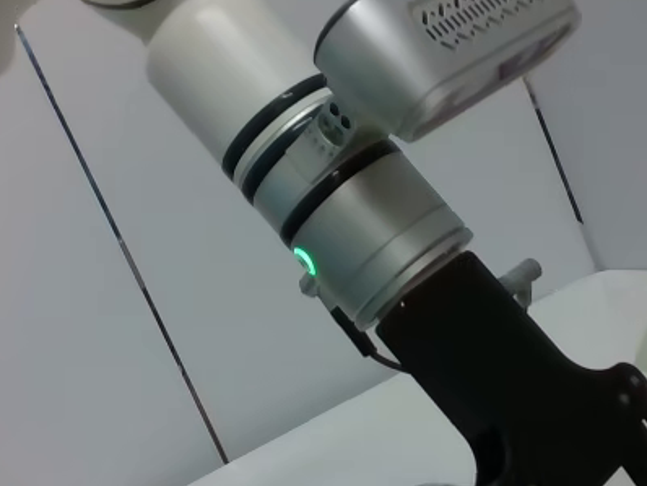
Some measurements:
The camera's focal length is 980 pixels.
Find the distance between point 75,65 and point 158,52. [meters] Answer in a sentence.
The distance from point 75,65 to point 158,52 is 0.470 m.
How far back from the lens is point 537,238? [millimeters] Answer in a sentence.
Looking through the camera, point 537,238 is about 936 mm away.
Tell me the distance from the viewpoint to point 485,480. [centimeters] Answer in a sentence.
From where the picture was taken, point 485,480 is about 33.2 cm away.
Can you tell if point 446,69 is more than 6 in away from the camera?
yes
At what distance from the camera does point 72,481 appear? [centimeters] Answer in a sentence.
In this image, the depth of point 72,481 is roughly 83.5 cm.
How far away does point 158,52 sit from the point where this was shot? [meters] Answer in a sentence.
Point 158,52 has a depth from the camera of 0.387 m.
